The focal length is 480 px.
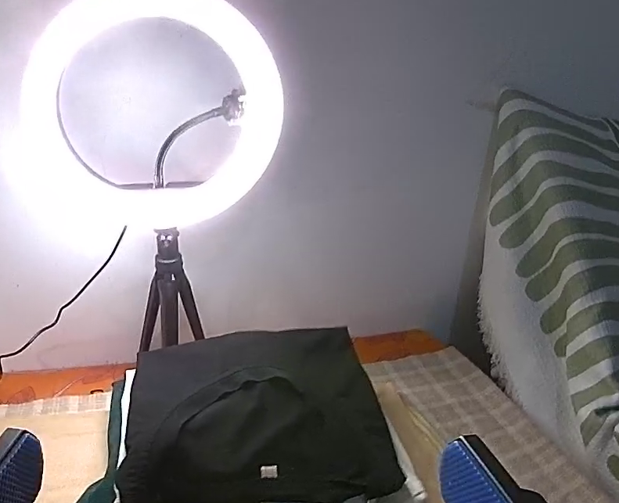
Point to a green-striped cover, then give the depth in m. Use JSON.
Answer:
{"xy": [595, 243], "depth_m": 0.618}

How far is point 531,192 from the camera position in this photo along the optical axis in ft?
2.148

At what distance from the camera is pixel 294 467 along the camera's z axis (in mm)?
385

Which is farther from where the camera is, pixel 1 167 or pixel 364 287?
pixel 364 287

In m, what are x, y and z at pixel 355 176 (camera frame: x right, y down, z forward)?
(0.064, -0.103, 0.656)

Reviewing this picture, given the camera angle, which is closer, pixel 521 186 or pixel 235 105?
pixel 235 105

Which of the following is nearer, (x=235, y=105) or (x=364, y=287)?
(x=235, y=105)

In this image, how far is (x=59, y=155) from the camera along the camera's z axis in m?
0.447

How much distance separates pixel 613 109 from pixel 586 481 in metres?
0.697

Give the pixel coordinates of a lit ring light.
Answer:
(153, 118)

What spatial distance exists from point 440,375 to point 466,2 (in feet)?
1.779

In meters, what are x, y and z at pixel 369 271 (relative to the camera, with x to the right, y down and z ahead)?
(0.090, 0.028, 0.721)

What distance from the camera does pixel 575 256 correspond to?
1.980 ft

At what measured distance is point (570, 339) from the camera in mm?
597

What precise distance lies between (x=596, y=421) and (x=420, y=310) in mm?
344

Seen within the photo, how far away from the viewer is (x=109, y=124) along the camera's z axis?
1.657ft

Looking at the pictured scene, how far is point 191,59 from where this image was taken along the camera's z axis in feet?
1.660

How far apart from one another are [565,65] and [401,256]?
18.21 inches

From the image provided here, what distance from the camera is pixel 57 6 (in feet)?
1.495
